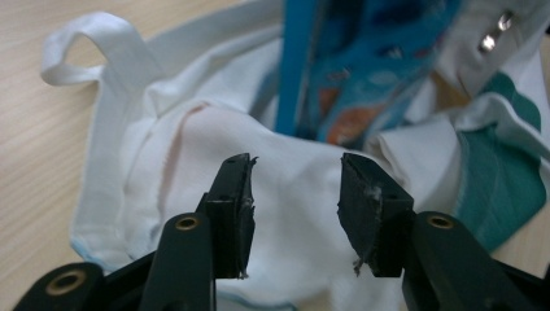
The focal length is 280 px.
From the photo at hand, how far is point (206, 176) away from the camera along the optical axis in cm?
20.3

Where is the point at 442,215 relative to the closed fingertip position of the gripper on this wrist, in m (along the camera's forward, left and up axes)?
(-0.043, -0.033, -0.008)

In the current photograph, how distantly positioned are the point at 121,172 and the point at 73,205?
0.037 m

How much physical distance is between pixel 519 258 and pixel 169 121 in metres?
0.280

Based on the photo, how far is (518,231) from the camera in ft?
0.683

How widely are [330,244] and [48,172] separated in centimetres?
20.9

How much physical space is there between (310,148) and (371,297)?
101 millimetres

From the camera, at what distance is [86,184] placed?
0.639ft

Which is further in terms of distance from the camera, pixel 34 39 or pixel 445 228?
pixel 34 39

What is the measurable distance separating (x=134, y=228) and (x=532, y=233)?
11.38 inches

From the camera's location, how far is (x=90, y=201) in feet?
0.630

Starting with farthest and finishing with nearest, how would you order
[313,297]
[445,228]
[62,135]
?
1. [62,135]
2. [313,297]
3. [445,228]

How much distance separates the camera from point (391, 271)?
0.248 feet

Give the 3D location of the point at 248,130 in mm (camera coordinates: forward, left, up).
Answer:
(202, 19, 18)

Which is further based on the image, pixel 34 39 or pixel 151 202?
pixel 34 39

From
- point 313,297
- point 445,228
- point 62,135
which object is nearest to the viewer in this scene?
point 445,228

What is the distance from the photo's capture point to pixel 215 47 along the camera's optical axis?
26.3 cm

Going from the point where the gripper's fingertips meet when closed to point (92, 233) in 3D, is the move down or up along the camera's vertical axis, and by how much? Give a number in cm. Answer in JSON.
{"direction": "down", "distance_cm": 4.4}

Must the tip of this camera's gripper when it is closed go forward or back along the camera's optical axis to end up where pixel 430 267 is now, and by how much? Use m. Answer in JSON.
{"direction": "back", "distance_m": 0.056}

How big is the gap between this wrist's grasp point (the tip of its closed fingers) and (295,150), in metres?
0.082

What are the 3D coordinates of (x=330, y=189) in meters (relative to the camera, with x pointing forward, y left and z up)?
(0.189, -0.037, -0.023)

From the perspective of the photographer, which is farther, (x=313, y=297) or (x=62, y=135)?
(x=62, y=135)

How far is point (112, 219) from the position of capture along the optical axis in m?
0.195

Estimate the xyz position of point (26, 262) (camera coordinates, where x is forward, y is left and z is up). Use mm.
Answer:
(171, 152, -65)

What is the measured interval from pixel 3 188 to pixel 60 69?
0.100 m

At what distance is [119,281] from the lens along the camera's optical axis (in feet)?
0.203

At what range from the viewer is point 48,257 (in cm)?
17.4
